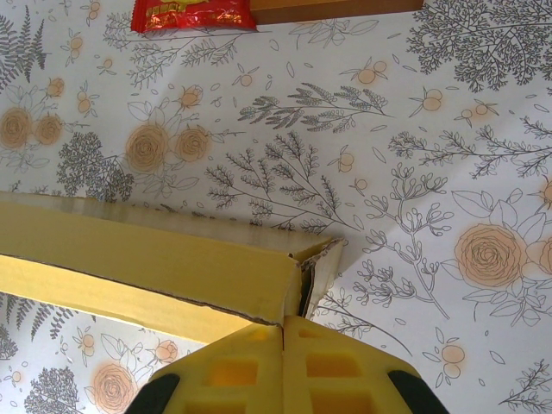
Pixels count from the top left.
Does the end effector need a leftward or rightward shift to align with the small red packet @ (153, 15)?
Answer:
left
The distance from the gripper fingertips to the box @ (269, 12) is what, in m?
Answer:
~0.232 m
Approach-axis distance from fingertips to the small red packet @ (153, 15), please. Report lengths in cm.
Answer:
~23.9 cm
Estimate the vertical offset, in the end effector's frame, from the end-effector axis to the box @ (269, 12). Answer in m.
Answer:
up 0.097 m
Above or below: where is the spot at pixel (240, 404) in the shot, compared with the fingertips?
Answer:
below
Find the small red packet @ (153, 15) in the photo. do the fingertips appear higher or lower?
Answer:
lower
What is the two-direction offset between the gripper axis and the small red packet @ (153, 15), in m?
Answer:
left 0.099 m, up 0.098 m
